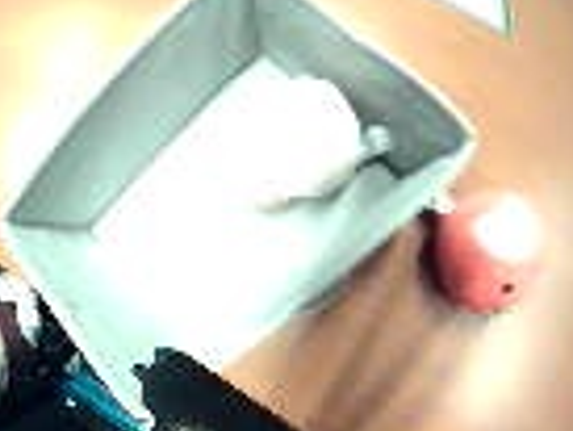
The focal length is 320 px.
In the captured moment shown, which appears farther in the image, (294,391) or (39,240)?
(294,391)

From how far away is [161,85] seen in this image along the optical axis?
0.284 metres

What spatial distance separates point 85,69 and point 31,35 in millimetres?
176

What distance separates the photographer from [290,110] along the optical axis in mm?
270

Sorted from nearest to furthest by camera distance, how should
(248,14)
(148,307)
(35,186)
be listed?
(35,186), (248,14), (148,307)

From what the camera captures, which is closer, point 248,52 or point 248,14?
point 248,14

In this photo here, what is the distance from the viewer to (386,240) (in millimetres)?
376

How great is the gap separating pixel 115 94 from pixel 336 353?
35.8cm

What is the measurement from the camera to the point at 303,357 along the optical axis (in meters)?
0.361

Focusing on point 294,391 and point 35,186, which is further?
point 294,391

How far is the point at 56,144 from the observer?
0.715 feet

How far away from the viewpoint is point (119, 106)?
0.839ft

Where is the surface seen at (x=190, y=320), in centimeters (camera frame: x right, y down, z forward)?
(-11.0, 12.6, 35.4)

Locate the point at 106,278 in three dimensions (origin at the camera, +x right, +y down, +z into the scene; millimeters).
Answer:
(-199, 69, 310)

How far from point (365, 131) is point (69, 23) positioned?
19.22 inches

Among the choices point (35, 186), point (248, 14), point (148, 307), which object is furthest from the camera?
point (148, 307)

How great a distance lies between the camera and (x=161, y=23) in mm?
230

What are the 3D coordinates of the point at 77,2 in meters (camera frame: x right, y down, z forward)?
(-0.306, -0.391, 0.410)

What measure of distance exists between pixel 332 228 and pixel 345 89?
5.64 inches

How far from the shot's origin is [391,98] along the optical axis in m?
0.266

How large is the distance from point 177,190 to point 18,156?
0.296 m

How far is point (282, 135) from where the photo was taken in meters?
0.269

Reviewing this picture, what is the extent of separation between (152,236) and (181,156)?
10.6 cm
